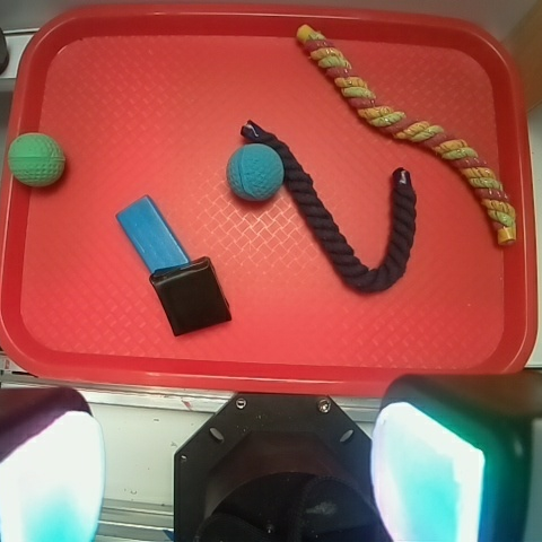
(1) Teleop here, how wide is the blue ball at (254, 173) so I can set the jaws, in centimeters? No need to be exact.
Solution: 4 cm
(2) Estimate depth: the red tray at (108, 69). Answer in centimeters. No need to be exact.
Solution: 32 cm
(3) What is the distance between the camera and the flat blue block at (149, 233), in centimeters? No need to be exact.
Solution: 28 cm
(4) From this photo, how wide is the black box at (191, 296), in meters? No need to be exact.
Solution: 0.04 m
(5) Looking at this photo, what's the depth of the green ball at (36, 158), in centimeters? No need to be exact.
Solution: 28 cm
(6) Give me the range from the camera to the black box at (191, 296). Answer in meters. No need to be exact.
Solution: 0.26 m
